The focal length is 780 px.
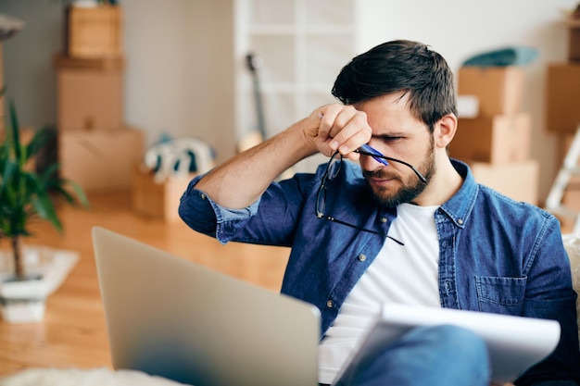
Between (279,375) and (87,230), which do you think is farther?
(87,230)

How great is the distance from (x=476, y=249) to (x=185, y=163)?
3301mm

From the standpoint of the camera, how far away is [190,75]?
18.0 feet

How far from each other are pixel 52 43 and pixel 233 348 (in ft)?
16.5

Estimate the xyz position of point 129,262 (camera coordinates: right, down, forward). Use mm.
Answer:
(-255, 110, 1242)

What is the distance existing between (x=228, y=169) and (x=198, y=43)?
3940 mm

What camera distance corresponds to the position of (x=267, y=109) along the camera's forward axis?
15.9 feet

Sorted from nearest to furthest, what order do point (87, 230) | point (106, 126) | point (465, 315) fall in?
point (465, 315)
point (87, 230)
point (106, 126)

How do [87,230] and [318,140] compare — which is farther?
[87,230]

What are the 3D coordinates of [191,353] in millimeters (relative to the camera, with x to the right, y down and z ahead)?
(-151, 245, 1198)

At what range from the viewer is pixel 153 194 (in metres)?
4.65

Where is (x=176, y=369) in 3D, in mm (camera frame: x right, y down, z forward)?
(-180, 281, 1244)

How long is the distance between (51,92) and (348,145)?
4.76 m

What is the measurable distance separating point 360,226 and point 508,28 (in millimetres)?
3439

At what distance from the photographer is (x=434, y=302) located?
1.52 meters

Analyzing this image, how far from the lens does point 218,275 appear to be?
1098 mm

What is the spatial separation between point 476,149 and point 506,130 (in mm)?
188

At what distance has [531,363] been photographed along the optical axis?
111 centimetres

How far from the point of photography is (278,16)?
4707 millimetres

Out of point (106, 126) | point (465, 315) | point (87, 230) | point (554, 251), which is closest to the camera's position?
point (465, 315)

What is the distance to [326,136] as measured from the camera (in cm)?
150

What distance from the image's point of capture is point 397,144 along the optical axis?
1.56 m

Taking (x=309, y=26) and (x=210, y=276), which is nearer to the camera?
(x=210, y=276)
